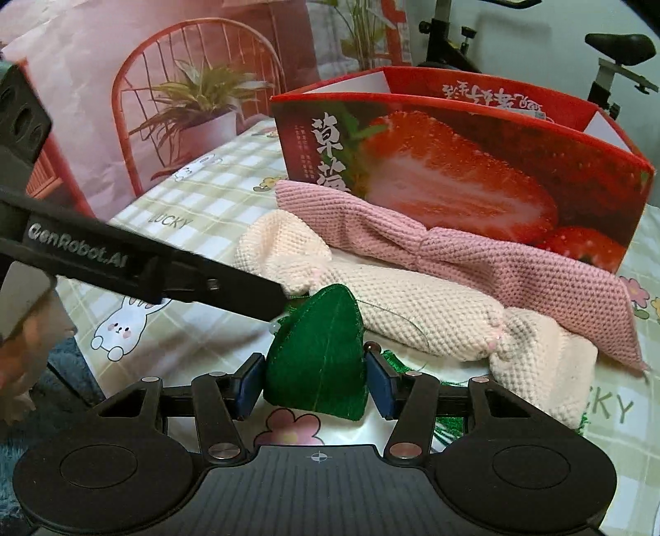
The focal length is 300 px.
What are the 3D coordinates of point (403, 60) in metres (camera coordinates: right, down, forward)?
(0.289, -0.756, 0.787)

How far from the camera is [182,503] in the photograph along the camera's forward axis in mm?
41

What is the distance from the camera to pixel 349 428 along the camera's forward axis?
0.16m

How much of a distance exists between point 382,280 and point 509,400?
0.431ft

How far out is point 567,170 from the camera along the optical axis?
0.417 ft

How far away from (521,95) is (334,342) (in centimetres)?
37.0

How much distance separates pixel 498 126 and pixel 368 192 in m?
0.12

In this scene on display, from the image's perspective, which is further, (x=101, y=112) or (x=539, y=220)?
(x=101, y=112)

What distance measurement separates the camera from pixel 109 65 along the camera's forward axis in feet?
1.25

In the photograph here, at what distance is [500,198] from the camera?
0.17m

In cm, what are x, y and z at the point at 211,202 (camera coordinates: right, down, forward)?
(-14.1, -11.6, 38.9)

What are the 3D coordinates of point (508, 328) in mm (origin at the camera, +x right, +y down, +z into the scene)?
(112, 23, 153)

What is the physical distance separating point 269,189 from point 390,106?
23.2 cm

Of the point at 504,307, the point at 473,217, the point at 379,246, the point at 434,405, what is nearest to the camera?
the point at 434,405

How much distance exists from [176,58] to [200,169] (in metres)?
0.28

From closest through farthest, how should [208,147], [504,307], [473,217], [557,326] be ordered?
1. [557,326]
2. [504,307]
3. [473,217]
4. [208,147]

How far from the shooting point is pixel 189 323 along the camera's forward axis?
23.9 centimetres

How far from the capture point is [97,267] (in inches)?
3.12

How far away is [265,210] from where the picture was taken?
34.6 centimetres

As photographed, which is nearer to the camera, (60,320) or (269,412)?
(60,320)

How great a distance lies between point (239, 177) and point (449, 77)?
0.33 m

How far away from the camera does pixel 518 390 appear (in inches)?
5.24

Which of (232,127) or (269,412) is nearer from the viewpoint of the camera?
(269,412)
